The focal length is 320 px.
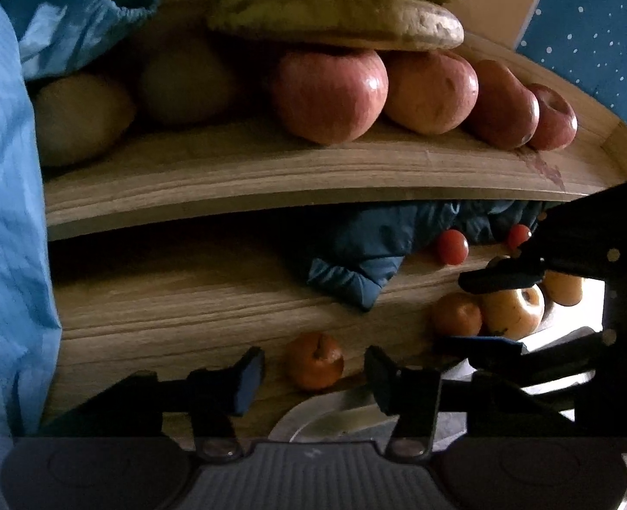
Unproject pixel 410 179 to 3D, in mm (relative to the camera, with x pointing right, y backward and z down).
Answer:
(53, -168, -42)

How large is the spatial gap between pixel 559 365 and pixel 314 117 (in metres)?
0.155

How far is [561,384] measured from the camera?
17.9 centimetres

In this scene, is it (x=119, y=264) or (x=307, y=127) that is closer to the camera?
(x=307, y=127)

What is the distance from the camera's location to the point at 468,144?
20.3 cm

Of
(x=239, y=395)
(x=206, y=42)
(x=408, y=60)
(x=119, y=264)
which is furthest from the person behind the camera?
(x=119, y=264)

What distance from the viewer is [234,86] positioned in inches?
5.79

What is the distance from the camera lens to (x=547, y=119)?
20.0 cm

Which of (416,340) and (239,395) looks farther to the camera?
(416,340)

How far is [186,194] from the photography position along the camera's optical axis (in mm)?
137

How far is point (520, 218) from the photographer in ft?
0.785

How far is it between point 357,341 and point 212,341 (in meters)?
0.083

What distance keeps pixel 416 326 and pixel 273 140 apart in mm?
139

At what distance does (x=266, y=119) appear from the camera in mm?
171

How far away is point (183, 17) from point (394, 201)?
15.9 cm

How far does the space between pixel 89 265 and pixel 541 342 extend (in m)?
0.319

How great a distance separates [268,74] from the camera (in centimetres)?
13.9

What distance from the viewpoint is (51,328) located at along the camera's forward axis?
13.5 centimetres

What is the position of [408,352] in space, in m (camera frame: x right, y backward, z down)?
(0.058, -0.182, 0.058)

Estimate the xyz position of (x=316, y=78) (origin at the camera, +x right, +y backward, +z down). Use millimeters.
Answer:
(1, -127, -78)

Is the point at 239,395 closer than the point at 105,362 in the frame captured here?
Yes

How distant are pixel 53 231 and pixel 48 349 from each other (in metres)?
0.070

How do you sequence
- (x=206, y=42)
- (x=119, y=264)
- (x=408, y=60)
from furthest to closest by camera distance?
1. (x=119, y=264)
2. (x=408, y=60)
3. (x=206, y=42)
